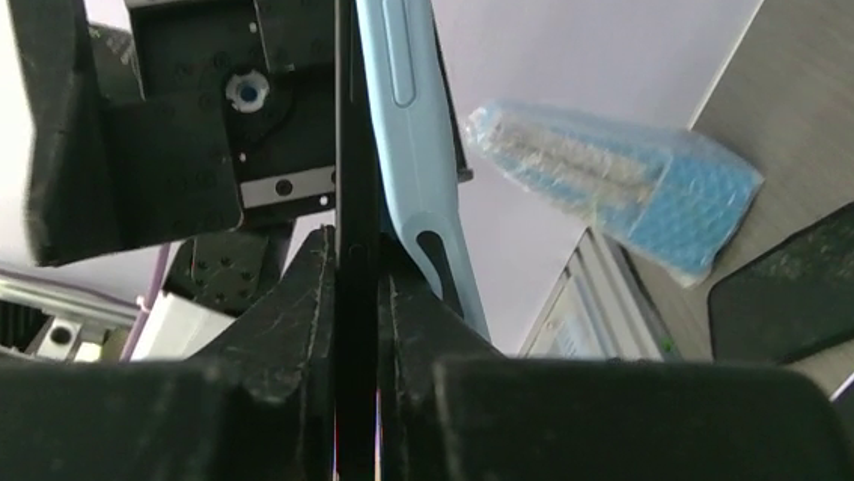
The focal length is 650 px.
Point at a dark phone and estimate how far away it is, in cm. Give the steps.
Position in the image: (823, 291)
Opposite edges: (785, 241), (825, 347)
Apparent span = sqrt((825 - 785)**2 + (347 - 241)**2) = 113 px
Physical span ~ 7.4 cm
Distance from the camera = focal length * physical span / apparent span = 650 * 7.4 / 113 = 42.6 cm
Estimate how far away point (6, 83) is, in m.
0.698
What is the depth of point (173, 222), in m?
0.218
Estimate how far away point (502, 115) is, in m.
0.514
